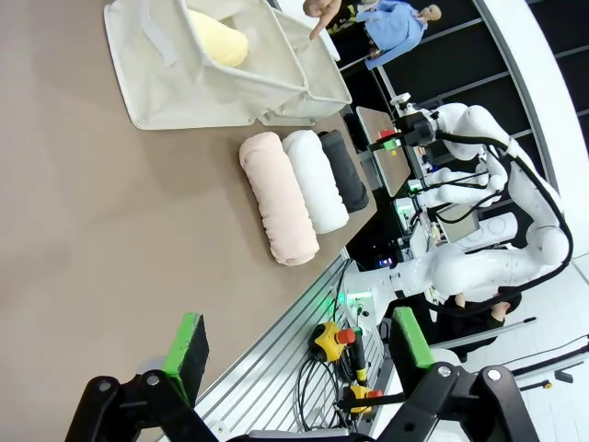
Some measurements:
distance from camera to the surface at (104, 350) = 263 millimeters
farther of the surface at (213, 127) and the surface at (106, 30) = The surface at (213, 127)
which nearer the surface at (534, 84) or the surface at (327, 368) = The surface at (327, 368)
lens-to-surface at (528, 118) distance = 3339 millimeters
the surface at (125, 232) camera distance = 325 millimeters
